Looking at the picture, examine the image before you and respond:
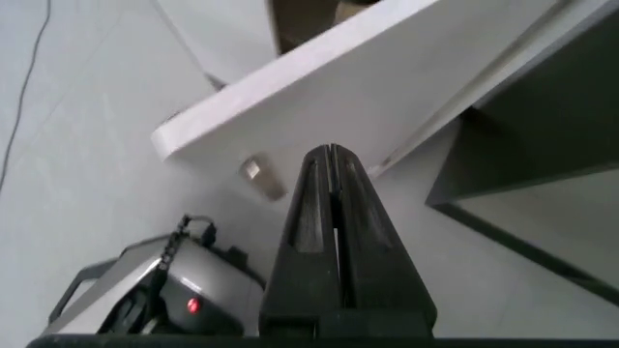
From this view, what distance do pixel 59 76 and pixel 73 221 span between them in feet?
1.65

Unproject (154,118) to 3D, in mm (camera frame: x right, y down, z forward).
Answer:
(-497, -180, 1037)

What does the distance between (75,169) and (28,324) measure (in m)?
0.49

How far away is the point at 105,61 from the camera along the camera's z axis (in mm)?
1082

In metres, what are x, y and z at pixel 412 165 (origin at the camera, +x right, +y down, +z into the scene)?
(0.321, -0.023, 0.957)

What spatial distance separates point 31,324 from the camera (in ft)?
3.22

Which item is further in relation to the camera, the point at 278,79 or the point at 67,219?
the point at 67,219

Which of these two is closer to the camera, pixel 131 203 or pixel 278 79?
pixel 278 79

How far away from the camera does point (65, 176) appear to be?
103.9cm

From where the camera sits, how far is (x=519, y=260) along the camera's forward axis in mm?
921

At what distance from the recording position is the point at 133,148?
40.62 inches

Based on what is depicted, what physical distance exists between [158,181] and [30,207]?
437mm

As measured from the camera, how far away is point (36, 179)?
41.07 inches

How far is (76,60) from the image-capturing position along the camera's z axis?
3.578ft

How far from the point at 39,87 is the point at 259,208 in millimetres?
874

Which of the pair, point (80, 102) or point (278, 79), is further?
point (80, 102)

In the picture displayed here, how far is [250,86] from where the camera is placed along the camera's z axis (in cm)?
15.8

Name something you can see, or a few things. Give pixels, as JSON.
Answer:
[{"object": "handle", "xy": [258, 174]}]
